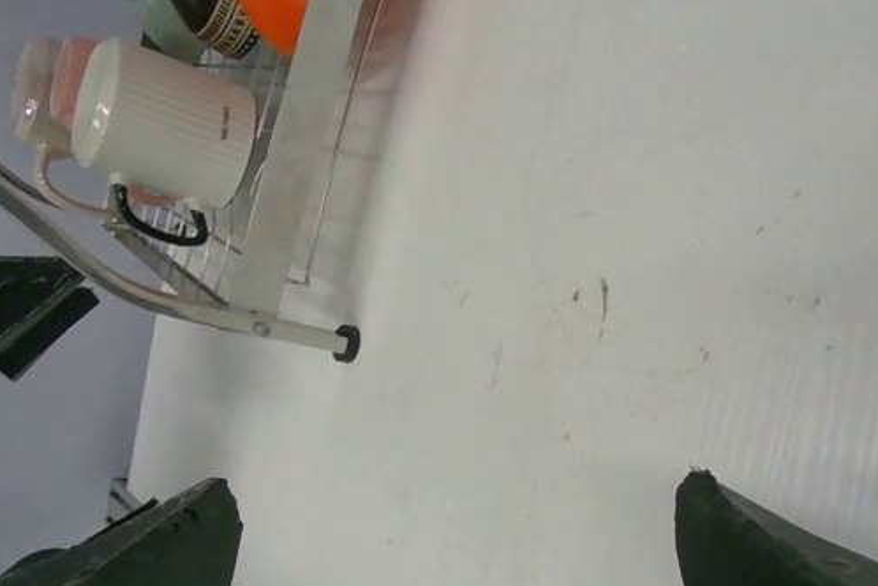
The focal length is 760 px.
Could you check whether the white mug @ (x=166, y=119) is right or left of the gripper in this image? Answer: left
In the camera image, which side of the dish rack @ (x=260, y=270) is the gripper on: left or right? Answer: right
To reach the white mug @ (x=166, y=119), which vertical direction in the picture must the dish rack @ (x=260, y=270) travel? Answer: up
